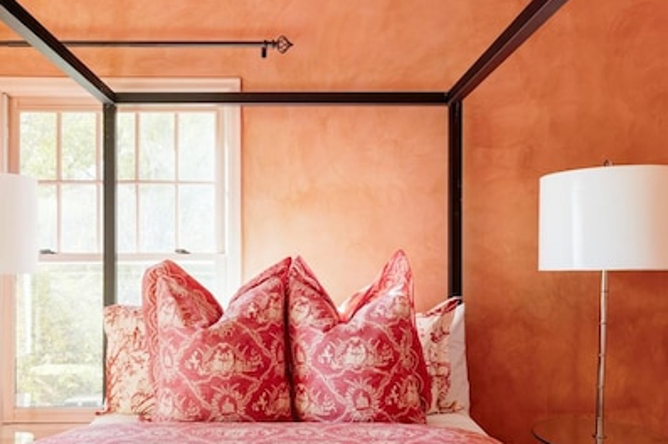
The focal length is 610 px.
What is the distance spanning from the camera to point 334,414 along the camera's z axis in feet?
5.85

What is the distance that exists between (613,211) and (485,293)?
752mm

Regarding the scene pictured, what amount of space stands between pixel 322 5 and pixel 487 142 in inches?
37.0

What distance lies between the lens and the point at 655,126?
2844 millimetres

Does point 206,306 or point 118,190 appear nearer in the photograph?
point 206,306

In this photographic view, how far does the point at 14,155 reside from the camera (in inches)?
105

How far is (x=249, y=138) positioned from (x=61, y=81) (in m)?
0.87

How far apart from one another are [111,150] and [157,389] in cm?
101

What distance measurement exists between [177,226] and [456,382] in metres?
1.37

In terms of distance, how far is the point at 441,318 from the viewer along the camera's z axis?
2165 mm

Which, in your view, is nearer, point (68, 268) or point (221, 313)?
point (221, 313)

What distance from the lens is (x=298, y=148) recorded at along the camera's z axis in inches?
107

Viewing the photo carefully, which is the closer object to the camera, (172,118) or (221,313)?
(221,313)

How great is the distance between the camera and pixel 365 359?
182 centimetres

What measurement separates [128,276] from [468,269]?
4.96 feet

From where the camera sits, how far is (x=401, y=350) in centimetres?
186

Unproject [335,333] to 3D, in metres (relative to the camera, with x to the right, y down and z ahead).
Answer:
(0.00, 0.35, 1.87)

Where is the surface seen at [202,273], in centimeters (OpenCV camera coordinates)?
(-59, 23, 269)

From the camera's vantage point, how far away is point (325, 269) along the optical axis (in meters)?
2.68

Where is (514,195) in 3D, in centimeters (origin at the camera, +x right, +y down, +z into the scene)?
(79, -11, 278)

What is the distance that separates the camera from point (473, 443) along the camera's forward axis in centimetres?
151
